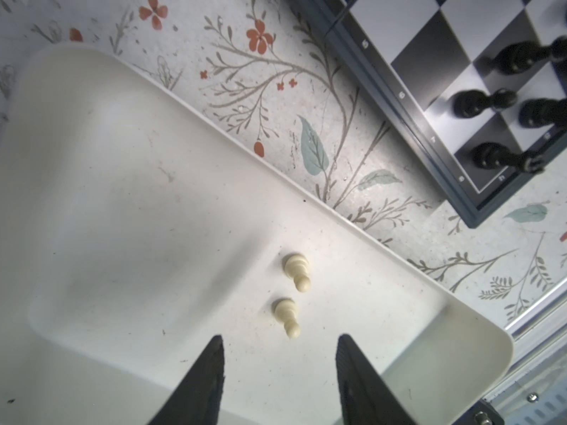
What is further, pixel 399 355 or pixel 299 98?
pixel 399 355

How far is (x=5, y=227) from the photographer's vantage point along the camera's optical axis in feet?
0.34

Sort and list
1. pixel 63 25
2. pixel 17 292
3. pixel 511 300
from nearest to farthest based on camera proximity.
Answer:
pixel 63 25, pixel 17 292, pixel 511 300

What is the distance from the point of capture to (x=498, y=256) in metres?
0.17

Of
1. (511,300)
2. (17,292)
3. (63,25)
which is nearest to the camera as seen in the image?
(63,25)

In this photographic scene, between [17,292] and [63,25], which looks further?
[17,292]

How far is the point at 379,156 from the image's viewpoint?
0.14 m

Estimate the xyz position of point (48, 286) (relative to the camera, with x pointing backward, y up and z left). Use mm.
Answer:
(-144, -43, 145)

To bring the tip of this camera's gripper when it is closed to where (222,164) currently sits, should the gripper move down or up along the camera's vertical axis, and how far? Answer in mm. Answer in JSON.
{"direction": "up", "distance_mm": 76}

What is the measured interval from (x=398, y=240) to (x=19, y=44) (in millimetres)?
224

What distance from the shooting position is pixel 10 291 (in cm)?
12.7

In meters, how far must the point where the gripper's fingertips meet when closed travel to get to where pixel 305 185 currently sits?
0.08

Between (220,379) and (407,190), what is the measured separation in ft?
0.45

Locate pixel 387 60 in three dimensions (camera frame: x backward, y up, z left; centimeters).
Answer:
(-10.7, 6.3, -4.6)

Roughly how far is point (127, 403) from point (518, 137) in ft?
0.90

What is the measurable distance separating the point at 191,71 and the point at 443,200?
0.16 metres

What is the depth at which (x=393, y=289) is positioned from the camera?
6.61 inches

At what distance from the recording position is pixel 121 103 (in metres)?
0.12

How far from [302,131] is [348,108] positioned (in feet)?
0.09

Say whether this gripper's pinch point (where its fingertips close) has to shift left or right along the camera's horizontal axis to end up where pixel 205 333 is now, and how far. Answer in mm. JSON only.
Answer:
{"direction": "left", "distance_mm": 52}

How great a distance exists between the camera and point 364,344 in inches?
7.13

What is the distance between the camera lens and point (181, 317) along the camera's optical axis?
0.16 meters

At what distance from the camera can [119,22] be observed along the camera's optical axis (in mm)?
110

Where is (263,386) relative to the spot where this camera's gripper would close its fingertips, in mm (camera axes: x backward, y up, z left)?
(-90, -75, 13)

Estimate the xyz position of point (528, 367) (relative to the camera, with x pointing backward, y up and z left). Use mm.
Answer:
(-210, -126, -213)

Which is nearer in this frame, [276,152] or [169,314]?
[276,152]

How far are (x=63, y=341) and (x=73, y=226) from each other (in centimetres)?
8.1
